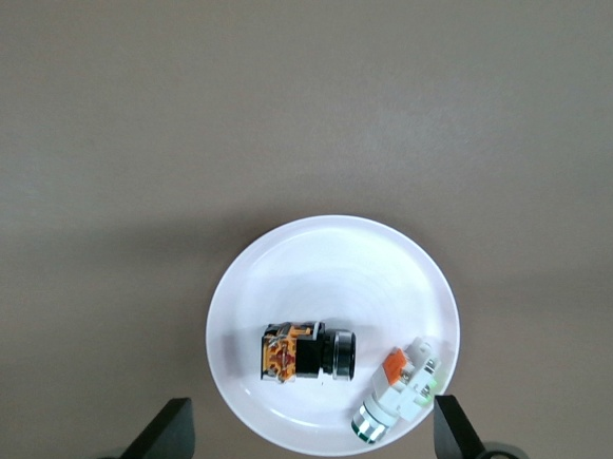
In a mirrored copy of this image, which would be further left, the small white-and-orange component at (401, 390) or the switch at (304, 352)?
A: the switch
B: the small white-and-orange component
B: the small white-and-orange component
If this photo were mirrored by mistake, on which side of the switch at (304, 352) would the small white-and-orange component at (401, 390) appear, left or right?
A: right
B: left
B: left
